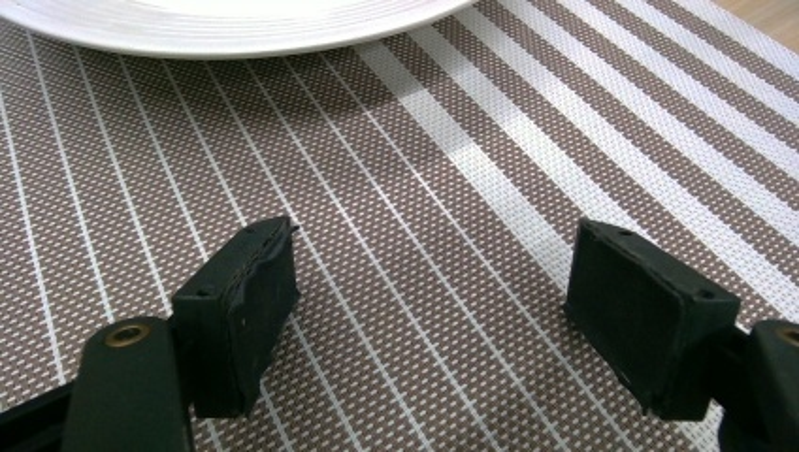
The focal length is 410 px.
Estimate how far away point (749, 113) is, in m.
0.14
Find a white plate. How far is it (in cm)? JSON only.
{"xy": [170, 29], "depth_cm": 10.9}
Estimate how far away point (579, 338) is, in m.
0.10
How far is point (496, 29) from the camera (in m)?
0.16
